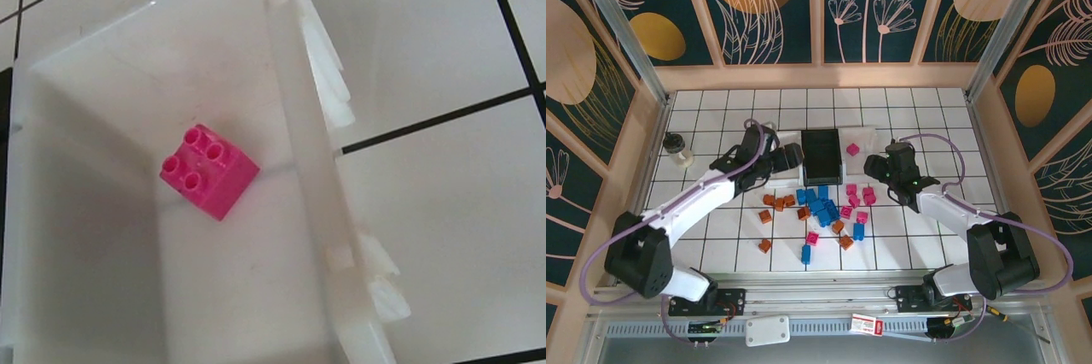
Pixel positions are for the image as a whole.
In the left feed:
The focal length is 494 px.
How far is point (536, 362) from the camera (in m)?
0.167
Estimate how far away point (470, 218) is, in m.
0.190
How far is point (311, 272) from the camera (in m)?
0.208
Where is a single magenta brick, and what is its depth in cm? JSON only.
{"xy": [208, 171], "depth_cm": 22.1}
